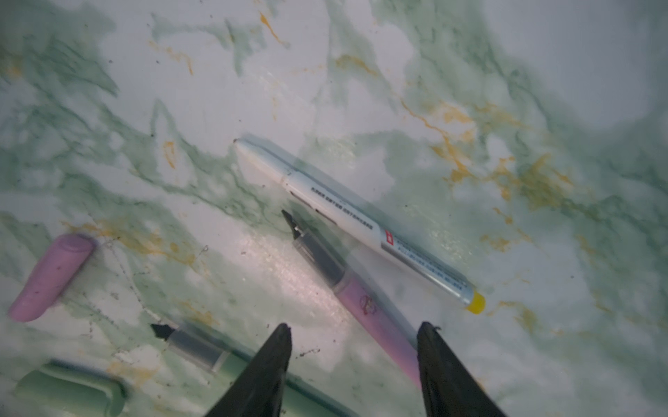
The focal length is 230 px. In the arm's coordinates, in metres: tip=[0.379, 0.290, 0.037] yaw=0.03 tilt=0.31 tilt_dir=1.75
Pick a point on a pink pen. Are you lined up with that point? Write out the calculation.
Pink pen: at (365, 300)
Going straight down, the gripper lands at: (349, 314)
Offset right in the image ≈ 0.007 m
Offset up in the image ≈ 0.007 m
Image right, in the arm's axes = (cos(yaw), sin(yaw)) = (cos(0.03), sin(0.03)) = (1.000, 0.030)
Image up, in the arm's axes = (-sin(yaw), cos(yaw)) = (-0.030, 1.000)
Move = offset right × image right + offset up × image up = 0.007 × (1.000, 0.030) + 0.007 × (-0.030, 1.000) = (0.007, 0.007) m
New position = tip + move = (0.379, 0.290) + (0.007, 0.007) = (0.386, 0.297) m
Length of the move = √(0.007² + 0.007²) = 0.010 m
Lined up (within 0.02 m)? 0.010 < 0.02, so yes
